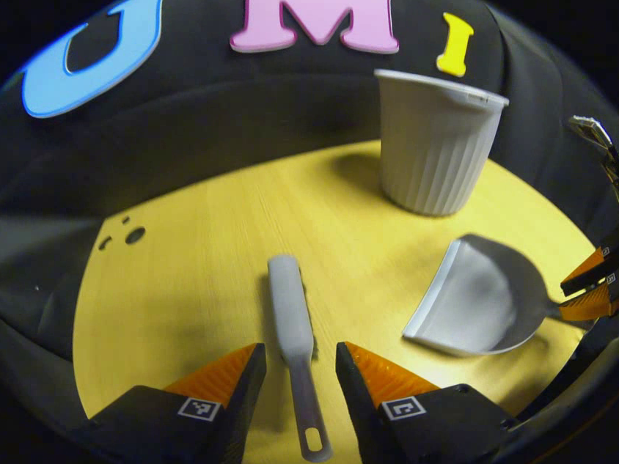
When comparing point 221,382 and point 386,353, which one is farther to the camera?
point 386,353

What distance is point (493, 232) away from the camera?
10.51 inches

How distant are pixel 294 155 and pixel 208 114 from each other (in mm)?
187

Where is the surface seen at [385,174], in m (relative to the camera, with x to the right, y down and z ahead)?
(0.104, -0.090, 0.301)

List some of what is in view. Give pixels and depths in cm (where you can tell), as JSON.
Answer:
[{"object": "yellow bench", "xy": [183, 289]}, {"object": "small broom", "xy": [293, 325], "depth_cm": 15.5}]

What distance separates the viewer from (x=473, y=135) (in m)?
0.183

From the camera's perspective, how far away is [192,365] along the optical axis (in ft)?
0.558

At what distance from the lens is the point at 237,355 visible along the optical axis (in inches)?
4.14

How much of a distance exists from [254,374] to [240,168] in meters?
0.388

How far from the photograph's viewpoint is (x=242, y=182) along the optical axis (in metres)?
0.381

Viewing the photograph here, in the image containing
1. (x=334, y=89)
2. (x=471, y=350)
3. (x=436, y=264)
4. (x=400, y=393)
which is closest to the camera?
(x=400, y=393)

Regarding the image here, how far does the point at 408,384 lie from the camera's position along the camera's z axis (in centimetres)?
7.3

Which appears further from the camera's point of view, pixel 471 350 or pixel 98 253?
pixel 98 253

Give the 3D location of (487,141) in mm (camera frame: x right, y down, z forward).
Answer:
(200, -118, 188)

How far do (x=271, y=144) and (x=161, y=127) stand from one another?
193 mm

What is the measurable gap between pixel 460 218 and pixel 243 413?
13.75 inches

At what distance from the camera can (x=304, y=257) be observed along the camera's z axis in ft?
0.854

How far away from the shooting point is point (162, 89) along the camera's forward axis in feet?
0.713
